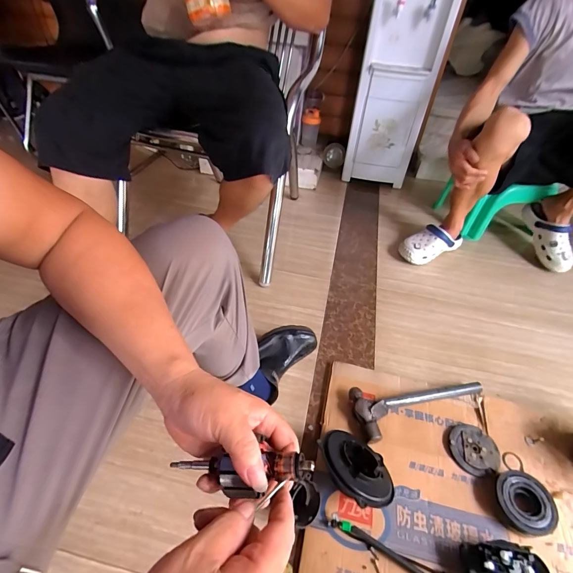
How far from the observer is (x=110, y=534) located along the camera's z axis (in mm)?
592

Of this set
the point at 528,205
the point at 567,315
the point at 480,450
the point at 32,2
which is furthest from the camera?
the point at 32,2

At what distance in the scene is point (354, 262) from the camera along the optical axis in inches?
45.94

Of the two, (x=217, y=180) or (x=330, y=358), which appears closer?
(x=330, y=358)

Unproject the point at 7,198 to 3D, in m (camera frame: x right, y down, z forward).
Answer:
(-0.242, -0.076, 0.286)

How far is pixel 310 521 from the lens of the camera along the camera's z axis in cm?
58.0

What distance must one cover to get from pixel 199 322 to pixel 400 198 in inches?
54.43

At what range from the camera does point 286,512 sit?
0.775 feet

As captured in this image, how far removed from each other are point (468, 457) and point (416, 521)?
17.8 centimetres

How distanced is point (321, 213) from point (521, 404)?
954 mm

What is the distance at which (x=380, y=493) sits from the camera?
1.898 ft

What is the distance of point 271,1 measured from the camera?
855 mm

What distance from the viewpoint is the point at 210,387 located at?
29.2cm

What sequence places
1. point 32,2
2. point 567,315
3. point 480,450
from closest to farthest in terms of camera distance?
point 480,450 → point 567,315 → point 32,2

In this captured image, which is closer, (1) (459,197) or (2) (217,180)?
(1) (459,197)

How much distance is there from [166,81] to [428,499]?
1075mm

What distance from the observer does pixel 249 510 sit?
0.24 metres

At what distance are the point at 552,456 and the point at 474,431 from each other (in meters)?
0.17

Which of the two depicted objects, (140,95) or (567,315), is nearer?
(140,95)

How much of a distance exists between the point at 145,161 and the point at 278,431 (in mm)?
1835

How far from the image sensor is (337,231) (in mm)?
1331

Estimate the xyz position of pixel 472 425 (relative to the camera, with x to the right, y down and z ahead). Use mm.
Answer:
(425, 316, 752)

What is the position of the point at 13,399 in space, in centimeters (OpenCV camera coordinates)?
(-27.7, 11.4, 33.4)
